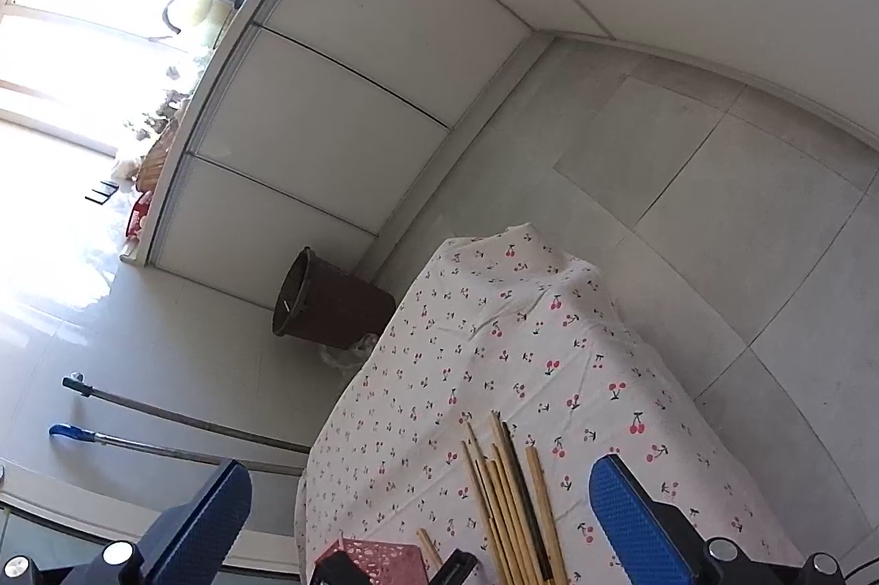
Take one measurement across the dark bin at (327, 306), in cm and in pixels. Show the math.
Actual size ≈ 21.1 cm
Opposite edges: (313, 341), (351, 275)
Apparent size = √((351 − 313)² + (341 − 275)²) = 76 px
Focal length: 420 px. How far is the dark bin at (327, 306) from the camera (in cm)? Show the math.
Distance = focal length × actual size ÷ apparent size = 420 × 21.1 ÷ 76 = 116.6 cm
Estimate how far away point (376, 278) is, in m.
1.402
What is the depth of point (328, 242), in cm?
126.8
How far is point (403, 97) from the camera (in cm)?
101.1
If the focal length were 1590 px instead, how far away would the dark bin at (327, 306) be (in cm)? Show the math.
Distance = focal length × actual size ÷ apparent size = 1590 × 21.1 ÷ 76 = 441.4 cm
